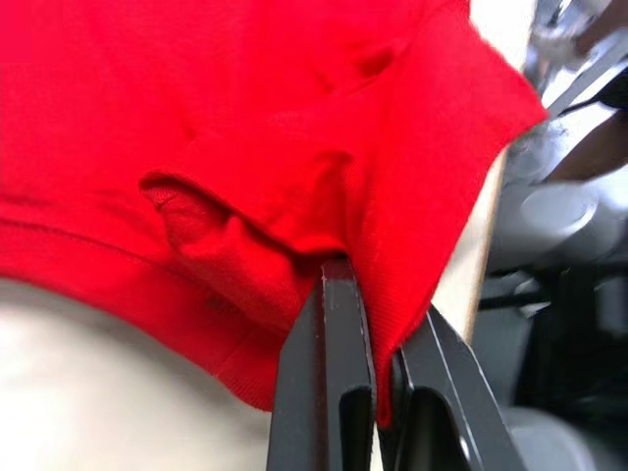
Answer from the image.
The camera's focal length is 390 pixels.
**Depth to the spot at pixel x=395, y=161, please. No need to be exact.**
Somewhere near 8 cm.

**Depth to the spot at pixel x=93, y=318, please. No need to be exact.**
Somewhere near 13 cm.

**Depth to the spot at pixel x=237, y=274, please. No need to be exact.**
Somewhere near 9 cm.

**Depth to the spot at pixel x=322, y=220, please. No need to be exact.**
Somewhere near 10 cm.

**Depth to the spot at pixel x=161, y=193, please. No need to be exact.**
Somewhere near 10 cm.

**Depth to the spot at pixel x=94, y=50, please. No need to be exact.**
Somewhere near 15 cm.

